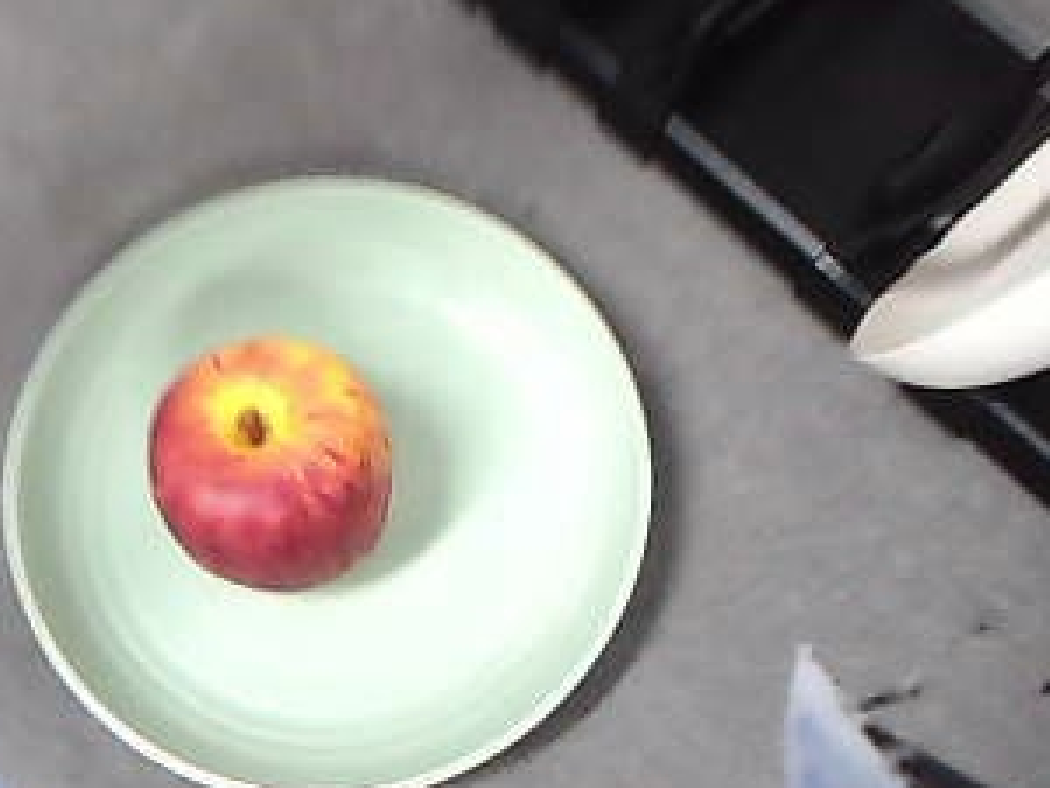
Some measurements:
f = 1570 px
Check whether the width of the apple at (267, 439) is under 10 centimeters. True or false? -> true
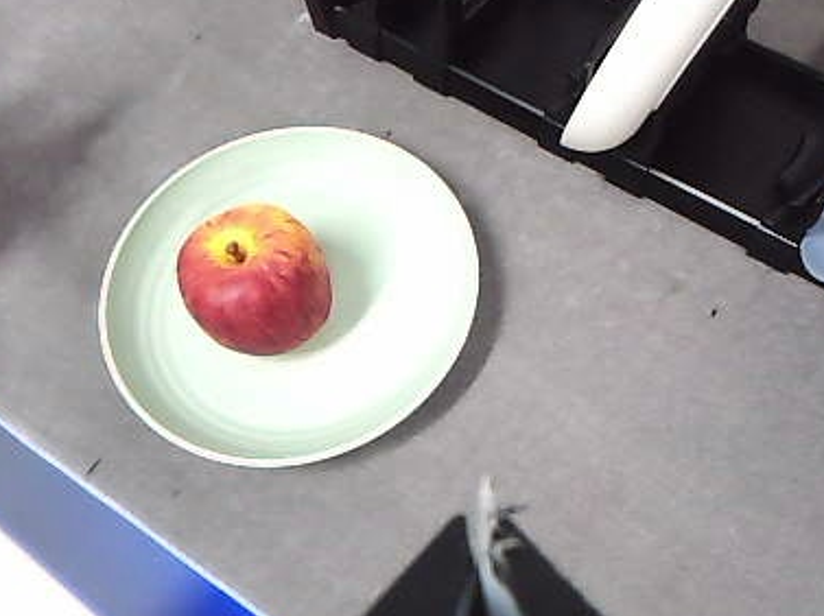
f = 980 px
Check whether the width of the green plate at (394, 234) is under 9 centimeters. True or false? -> false
